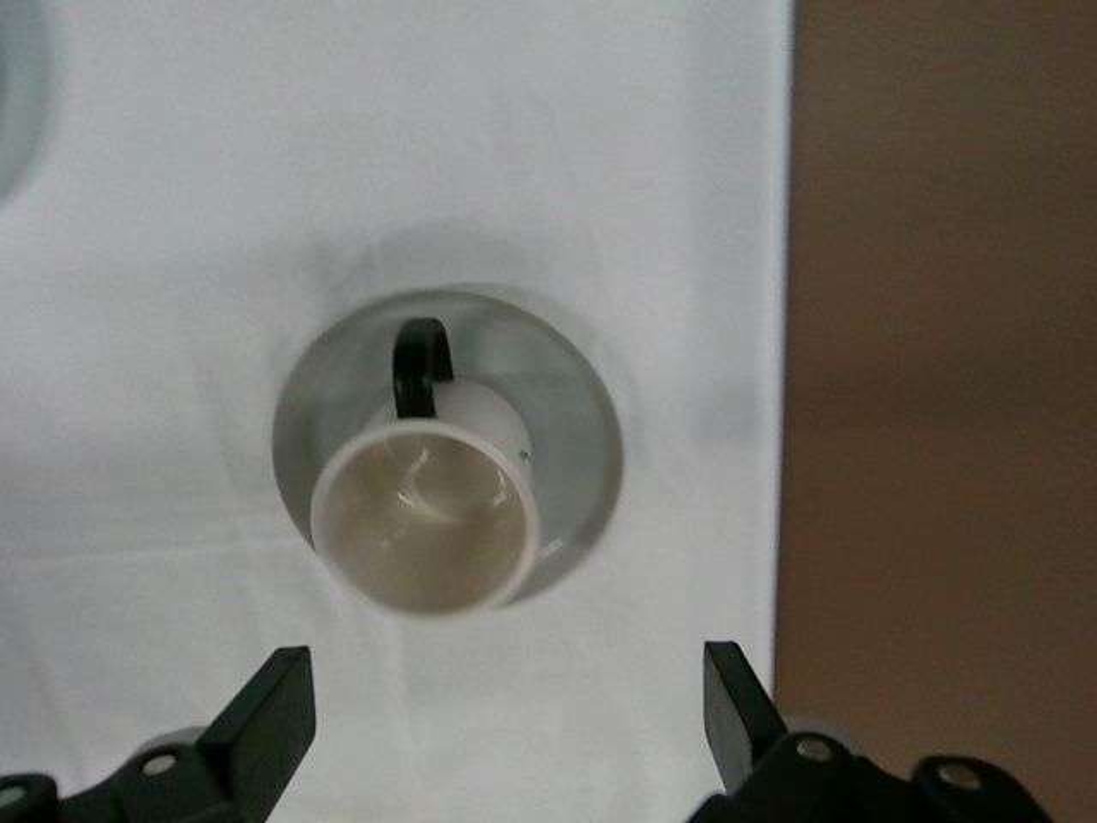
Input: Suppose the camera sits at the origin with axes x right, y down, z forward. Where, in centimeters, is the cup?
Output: (-7.1, 5.1, 36.6)
